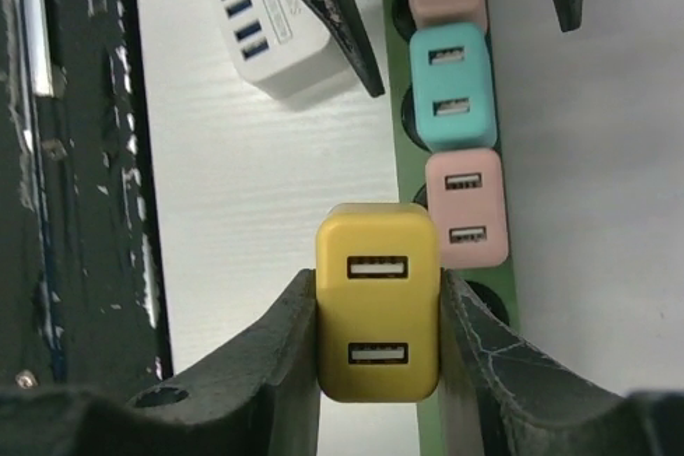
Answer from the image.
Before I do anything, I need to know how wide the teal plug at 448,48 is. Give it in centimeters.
2.7
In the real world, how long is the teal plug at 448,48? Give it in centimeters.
4.3
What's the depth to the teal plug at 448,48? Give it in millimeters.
207
